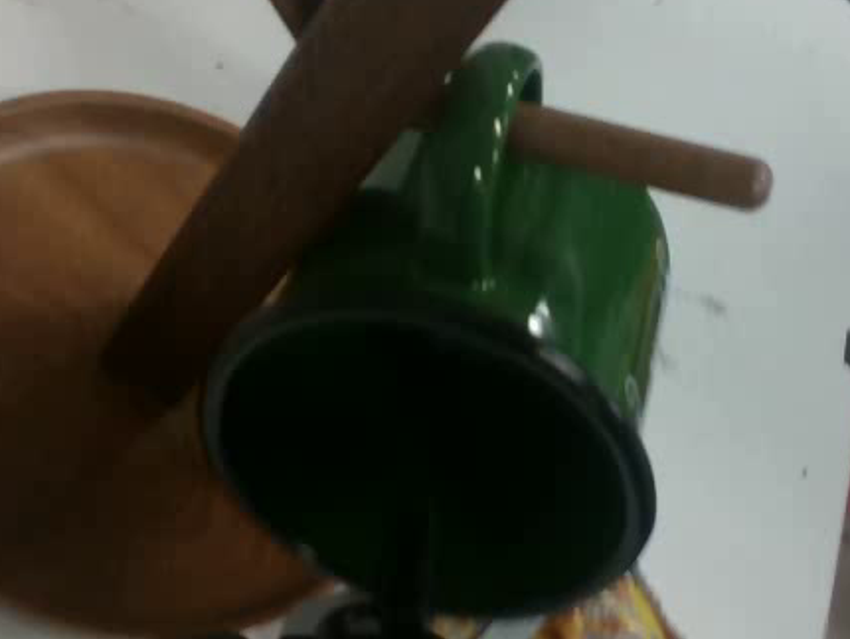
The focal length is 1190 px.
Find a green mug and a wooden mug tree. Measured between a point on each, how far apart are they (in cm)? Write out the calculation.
Green mug: pixel (433, 396), depth: about 29.3 cm
Wooden mug tree: pixel (68, 248), depth: about 32.2 cm
Gap in the image plane: about 10.6 cm
Depth gap = 32.2 - 29.3 = 2.9 cm
Total distance = sqrt(gap in the image plane^2 + depth gap^2) = sqrt(10.6^2 + 2.9^2) = 11.0 cm
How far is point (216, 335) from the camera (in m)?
0.28
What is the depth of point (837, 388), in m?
0.48
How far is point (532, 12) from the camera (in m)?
0.48
